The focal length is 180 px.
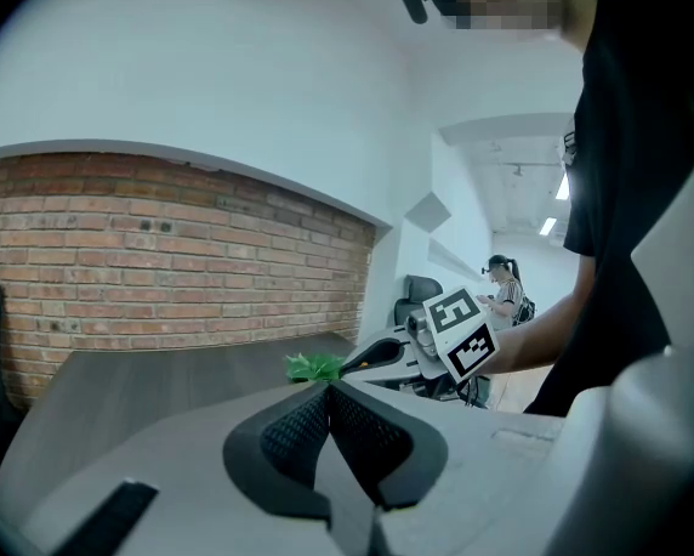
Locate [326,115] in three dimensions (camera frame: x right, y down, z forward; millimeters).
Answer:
(-73, -703, 645)

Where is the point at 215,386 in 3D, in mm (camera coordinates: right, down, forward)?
(-372, 312, 398)

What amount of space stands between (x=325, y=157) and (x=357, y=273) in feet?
2.144

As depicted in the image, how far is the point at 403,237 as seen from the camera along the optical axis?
105.5cm

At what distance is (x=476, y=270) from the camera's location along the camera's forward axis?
9.607ft

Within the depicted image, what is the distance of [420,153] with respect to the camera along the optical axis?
0.938m

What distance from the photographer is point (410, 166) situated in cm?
97.8

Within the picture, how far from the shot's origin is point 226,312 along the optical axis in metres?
0.617

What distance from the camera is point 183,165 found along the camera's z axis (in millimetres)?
430

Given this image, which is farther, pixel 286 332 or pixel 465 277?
pixel 465 277

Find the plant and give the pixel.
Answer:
(314, 366)

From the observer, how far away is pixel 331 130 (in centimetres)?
67.4

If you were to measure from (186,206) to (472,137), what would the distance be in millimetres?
1648

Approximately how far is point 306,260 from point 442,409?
0.826 metres

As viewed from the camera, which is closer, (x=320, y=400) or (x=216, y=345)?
(x=320, y=400)

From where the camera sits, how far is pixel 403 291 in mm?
1118

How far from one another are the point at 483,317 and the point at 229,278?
738 mm

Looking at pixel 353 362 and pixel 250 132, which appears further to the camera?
pixel 250 132
